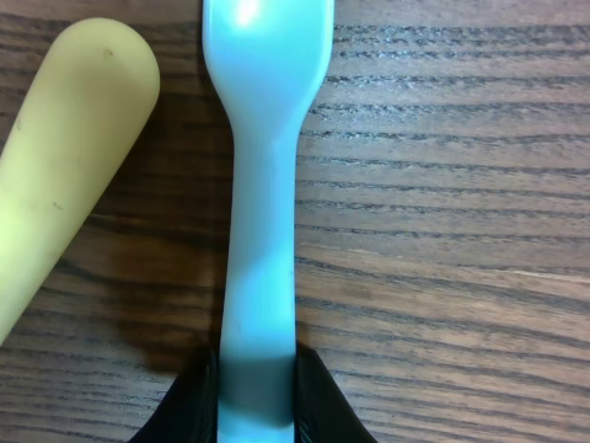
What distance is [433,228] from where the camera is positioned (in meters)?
0.096

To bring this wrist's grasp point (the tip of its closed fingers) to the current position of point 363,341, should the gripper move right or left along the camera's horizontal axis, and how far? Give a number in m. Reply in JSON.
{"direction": "right", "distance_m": 0.026}

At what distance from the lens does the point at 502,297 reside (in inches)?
4.03

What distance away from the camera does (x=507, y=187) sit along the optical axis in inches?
3.79

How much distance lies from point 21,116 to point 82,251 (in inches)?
1.23

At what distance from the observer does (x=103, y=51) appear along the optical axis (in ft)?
0.237

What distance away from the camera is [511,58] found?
90 mm

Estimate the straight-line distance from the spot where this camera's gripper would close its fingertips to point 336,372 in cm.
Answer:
2.1

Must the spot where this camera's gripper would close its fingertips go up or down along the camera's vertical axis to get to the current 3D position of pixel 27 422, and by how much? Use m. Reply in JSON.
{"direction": "down", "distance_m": 0.017}

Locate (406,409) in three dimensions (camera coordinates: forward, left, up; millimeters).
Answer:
(106, -29, -49)

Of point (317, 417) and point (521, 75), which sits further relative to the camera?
point (521, 75)

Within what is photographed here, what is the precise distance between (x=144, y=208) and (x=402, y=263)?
6.1 cm

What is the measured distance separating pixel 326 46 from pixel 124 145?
1.79 inches

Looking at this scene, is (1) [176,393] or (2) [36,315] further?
(2) [36,315]

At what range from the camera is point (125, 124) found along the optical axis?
78mm

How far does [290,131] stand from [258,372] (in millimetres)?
50

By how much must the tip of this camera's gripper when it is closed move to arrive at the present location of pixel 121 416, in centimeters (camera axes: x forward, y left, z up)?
(0.3, 3.5, -1.6)

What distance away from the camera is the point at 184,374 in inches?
3.00

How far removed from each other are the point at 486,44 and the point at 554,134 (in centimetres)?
2.6

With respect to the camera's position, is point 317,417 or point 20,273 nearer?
point 317,417

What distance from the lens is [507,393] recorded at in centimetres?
10.9

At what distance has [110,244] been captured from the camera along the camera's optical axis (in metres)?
0.088

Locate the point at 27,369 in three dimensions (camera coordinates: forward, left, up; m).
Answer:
(0.092, 0.066, -0.037)

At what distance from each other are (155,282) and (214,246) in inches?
0.65

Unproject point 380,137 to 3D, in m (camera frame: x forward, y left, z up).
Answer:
(0.090, -0.019, 0.019)
